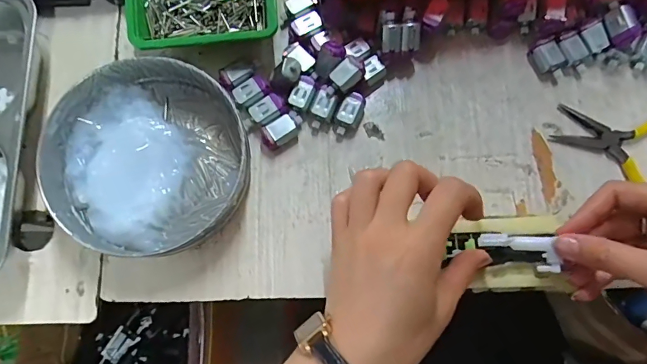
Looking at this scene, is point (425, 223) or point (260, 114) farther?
point (260, 114)

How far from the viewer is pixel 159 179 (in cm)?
31.8

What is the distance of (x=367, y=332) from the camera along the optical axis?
0.744 ft

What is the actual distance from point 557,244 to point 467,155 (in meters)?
0.096

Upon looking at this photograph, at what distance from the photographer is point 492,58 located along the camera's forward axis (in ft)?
1.175

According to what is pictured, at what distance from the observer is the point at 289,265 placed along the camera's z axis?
1.046ft

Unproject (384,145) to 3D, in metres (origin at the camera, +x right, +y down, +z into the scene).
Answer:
(0.048, -0.029, 0.338)

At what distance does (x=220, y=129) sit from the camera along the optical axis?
34.1 centimetres

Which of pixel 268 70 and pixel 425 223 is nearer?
pixel 425 223

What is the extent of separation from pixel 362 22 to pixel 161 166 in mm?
194

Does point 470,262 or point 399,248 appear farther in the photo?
point 470,262

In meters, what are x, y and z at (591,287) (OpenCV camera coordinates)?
(0.172, 0.067, 0.274)

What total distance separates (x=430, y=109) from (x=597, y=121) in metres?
0.132

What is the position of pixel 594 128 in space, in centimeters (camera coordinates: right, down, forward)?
(21.4, -4.2, 34.0)

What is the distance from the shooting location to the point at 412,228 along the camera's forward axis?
23.2 cm

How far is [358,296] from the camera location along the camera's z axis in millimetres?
236

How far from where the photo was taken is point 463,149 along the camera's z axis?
33.9 centimetres

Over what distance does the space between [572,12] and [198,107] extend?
0.308m

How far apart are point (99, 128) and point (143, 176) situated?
5.2 centimetres

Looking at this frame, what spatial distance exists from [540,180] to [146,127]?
30.4 cm

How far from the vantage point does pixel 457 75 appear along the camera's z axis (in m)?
0.350

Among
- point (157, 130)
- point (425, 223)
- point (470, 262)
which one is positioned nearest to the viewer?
point (425, 223)

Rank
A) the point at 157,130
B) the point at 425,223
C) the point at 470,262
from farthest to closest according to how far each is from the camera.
the point at 157,130, the point at 470,262, the point at 425,223
